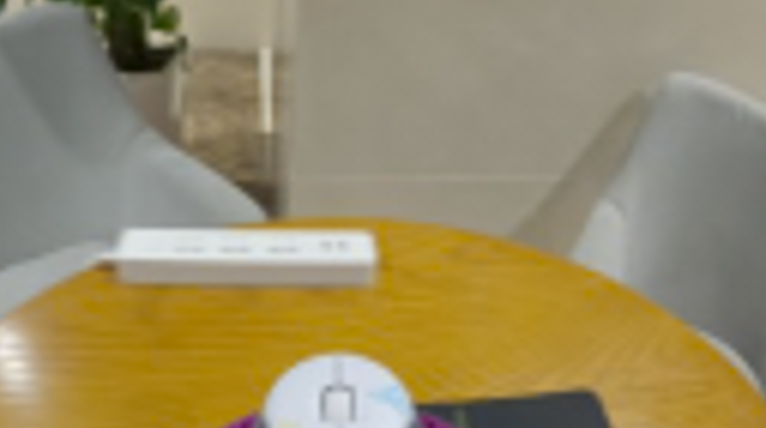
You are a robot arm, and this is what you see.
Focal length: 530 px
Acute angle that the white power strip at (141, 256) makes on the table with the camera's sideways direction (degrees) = 8
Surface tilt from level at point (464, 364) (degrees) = 0
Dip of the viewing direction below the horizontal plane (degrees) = 34
